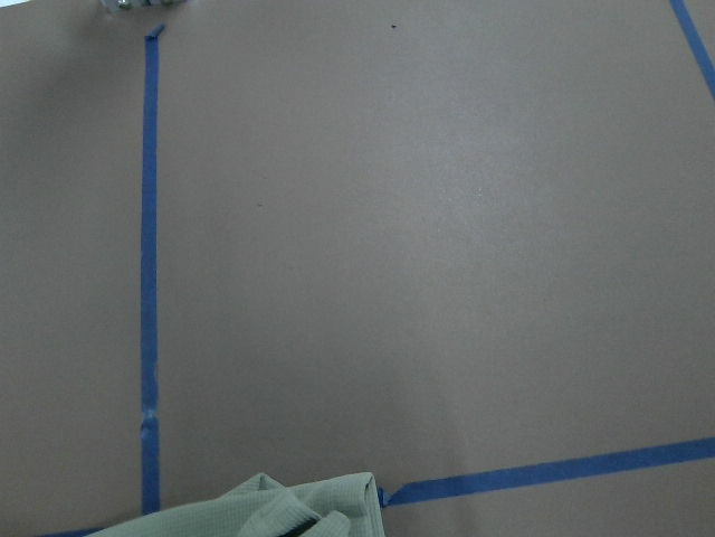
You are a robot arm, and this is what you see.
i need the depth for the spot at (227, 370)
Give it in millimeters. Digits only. 304
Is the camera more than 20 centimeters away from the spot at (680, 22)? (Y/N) Y
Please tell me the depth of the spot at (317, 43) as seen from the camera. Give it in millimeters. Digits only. 391
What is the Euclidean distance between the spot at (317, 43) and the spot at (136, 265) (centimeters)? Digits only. 21.0
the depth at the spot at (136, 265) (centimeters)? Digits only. 33.1
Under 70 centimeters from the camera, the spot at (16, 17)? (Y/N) Y
